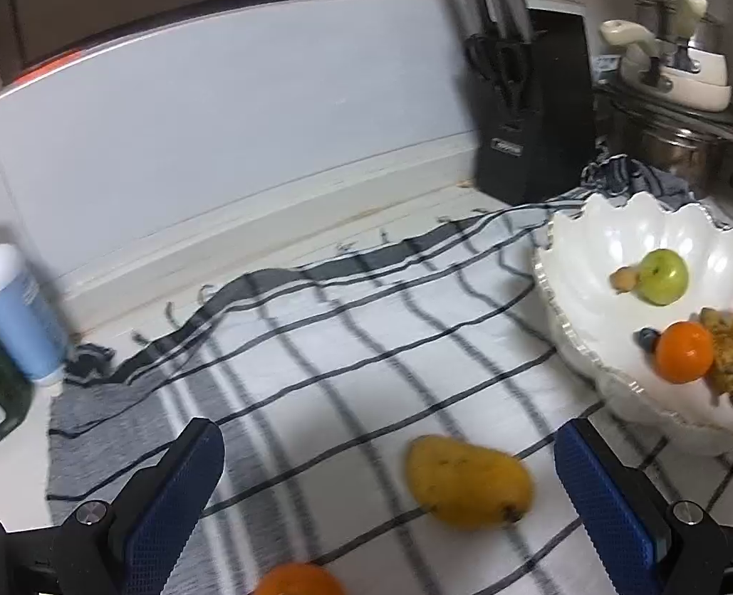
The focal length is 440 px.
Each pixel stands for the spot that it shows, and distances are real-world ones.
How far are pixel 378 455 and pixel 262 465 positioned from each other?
0.075 metres

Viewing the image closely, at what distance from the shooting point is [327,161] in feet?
1.499

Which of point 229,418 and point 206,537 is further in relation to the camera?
point 229,418

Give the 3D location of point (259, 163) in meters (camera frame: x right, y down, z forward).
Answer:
(-0.108, -0.135, 0.418)

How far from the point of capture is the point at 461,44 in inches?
17.80

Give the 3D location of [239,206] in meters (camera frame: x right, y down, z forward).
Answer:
(-0.130, -0.093, 0.428)

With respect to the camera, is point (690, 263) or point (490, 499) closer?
point (490, 499)

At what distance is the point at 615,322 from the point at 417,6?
380mm

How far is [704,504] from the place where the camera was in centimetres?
19.2

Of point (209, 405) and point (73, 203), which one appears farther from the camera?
point (73, 203)

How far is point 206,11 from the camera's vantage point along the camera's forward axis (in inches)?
13.08

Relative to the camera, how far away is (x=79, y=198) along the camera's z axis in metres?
0.334

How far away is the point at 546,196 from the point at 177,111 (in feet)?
1.362

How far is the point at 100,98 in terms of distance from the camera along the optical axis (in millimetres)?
299

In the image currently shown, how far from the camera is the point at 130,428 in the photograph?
287 millimetres

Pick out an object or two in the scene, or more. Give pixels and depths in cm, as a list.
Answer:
- white pump bottle [13,302]: 27.4 cm
- checked cloth [359,352]: 33.3 cm
- black knife block [530,117]: 42.4 cm
- yellow mango [469,484]: 20.6 cm

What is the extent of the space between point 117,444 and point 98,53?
31.6cm

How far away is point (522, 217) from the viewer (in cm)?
43.7
